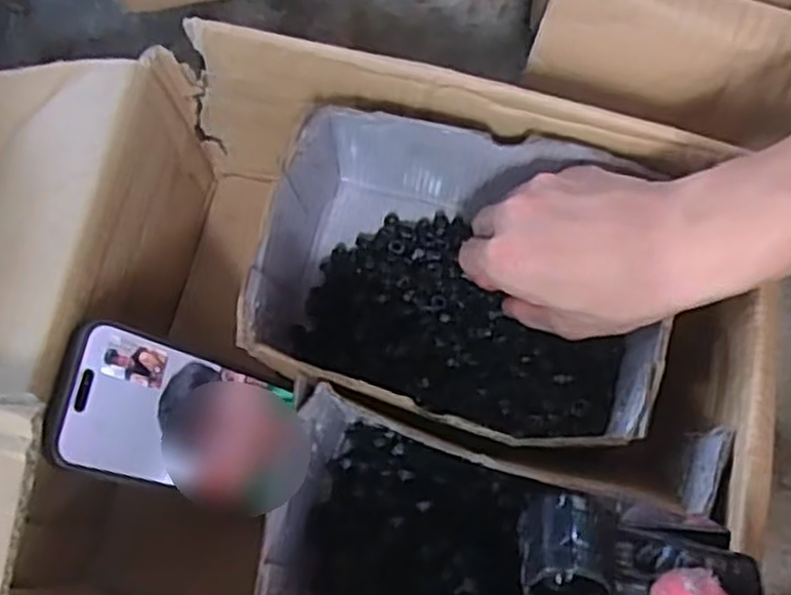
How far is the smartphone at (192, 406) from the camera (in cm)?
40.5
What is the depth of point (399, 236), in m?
0.392
